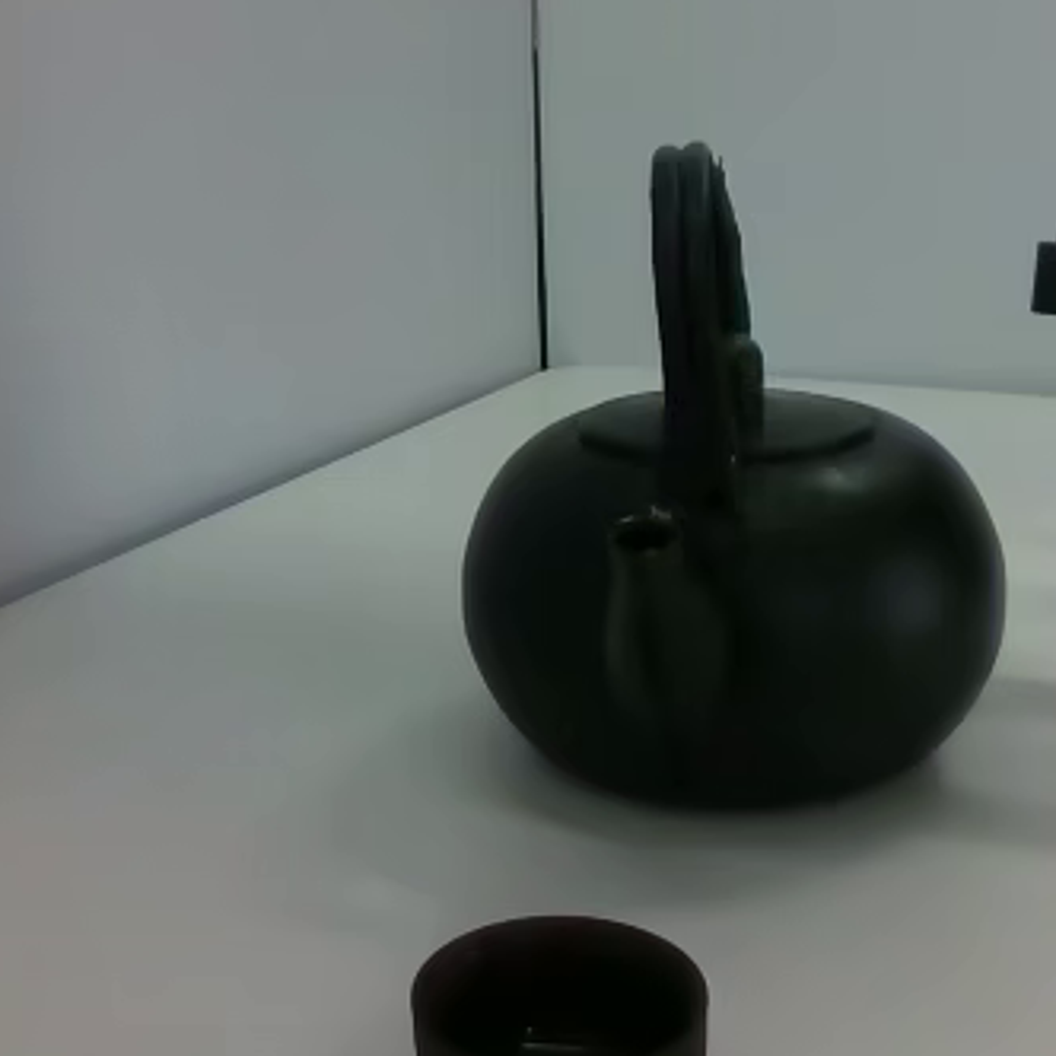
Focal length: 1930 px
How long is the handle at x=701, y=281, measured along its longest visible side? 8.5 centimetres
